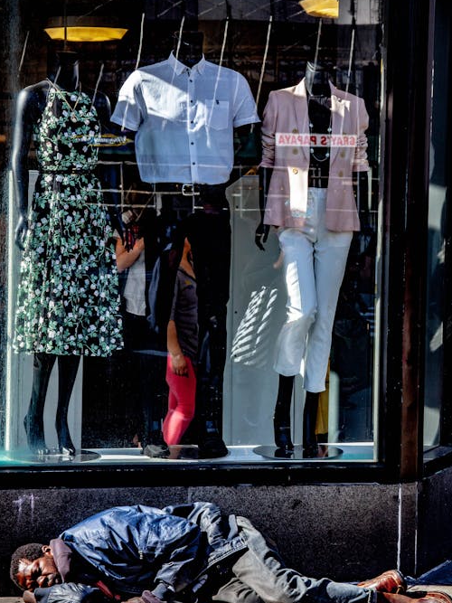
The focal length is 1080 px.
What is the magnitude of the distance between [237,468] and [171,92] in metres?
1.95

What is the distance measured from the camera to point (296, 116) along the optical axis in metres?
5.66

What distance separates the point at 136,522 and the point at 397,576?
1.24 metres

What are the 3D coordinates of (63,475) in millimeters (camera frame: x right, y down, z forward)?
(-786, 840, 5215)

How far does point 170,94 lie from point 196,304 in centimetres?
111

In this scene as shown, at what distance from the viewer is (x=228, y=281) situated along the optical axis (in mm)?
5822

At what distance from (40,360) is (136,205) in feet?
3.09

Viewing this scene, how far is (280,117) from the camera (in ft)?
18.5

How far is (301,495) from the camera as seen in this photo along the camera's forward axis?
5356 millimetres

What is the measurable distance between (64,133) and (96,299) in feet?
2.80

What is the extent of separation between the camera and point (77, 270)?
17.9ft

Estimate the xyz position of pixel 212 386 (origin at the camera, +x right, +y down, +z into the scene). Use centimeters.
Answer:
(-7, 46, 579)

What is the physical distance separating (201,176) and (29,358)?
1.29 m

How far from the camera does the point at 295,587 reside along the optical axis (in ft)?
15.4

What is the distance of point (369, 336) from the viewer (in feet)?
18.6

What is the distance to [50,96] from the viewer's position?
17.7 ft

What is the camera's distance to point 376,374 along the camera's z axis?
5.54 metres

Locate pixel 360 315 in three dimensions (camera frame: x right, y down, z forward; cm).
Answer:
(71, 7, 571)
